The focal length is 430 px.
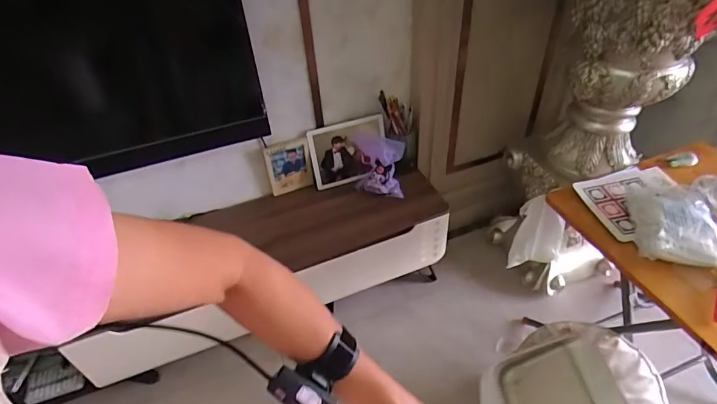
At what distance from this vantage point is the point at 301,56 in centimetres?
128.1

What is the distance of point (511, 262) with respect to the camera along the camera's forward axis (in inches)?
52.65

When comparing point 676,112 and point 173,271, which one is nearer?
point 173,271

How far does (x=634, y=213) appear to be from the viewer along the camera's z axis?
1.049 m

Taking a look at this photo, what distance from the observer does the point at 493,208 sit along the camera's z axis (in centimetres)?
199.5

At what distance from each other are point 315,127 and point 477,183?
82.9cm

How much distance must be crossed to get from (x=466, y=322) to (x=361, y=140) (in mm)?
824

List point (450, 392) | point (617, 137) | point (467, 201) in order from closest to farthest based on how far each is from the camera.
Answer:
1. point (617, 137)
2. point (450, 392)
3. point (467, 201)

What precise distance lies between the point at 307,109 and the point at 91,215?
124.3 cm

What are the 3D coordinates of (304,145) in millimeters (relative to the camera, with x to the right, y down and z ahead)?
(-193, -199, 1512)

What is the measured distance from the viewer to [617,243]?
1.067 metres

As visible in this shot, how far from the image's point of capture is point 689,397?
54.85 inches

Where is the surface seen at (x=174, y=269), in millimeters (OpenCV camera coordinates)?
(-147, 54, 342)

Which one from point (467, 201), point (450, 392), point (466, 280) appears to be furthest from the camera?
point (467, 201)

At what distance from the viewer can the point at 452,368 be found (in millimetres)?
1557

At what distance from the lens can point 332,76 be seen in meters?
1.445

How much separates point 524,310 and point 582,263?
30.1 cm

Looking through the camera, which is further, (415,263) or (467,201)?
(467,201)

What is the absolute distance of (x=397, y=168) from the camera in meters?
1.679

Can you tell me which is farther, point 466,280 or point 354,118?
point 466,280

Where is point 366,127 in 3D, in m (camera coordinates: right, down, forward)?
(0.029, -0.261, 1.495)

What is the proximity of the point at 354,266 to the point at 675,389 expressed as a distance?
1.133 metres

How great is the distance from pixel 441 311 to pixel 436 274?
16.3 cm
